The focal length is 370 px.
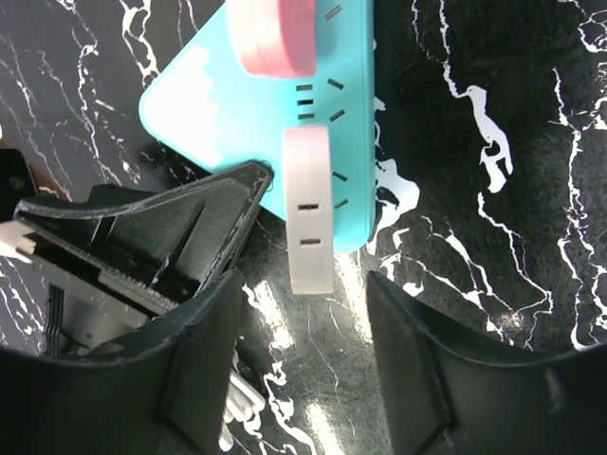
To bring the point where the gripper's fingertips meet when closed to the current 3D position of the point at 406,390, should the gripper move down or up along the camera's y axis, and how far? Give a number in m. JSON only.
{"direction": "down", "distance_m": 0.021}

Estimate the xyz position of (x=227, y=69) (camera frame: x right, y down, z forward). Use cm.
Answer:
(-3.6, -7.3, 16.6)

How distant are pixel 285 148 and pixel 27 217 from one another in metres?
0.14

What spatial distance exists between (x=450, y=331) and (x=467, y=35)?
0.471 feet

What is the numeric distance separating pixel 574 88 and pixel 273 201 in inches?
5.64

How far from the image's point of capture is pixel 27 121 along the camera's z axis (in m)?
0.30

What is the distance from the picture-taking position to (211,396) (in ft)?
0.34

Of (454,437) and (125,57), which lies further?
(125,57)

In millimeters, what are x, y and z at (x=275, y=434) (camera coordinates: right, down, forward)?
(-27, 172, 312)

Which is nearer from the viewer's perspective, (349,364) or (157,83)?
(157,83)

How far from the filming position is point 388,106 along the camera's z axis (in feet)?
0.62

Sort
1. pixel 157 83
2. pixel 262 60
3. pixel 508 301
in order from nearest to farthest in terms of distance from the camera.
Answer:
pixel 262 60
pixel 157 83
pixel 508 301

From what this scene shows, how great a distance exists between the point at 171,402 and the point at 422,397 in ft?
0.17

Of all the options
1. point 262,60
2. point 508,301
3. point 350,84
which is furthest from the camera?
point 508,301

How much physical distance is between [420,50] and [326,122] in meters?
0.06

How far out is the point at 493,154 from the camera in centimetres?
17.8

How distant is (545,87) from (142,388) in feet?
0.62

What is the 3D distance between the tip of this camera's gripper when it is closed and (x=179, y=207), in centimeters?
7.8

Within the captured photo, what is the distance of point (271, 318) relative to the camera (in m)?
0.27

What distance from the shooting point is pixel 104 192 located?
0.740 ft

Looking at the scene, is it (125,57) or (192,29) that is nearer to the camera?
(192,29)

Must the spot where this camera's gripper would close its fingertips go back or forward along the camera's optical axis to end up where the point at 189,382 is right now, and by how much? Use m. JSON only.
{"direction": "back", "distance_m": 0.064}

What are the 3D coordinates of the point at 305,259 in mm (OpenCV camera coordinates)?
(-1, 10, 140)

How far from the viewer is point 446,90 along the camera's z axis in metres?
0.18

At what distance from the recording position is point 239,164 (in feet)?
0.60

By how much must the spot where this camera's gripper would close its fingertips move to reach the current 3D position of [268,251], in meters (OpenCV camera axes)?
(-0.024, -0.006, 0.101)

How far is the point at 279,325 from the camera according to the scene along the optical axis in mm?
269
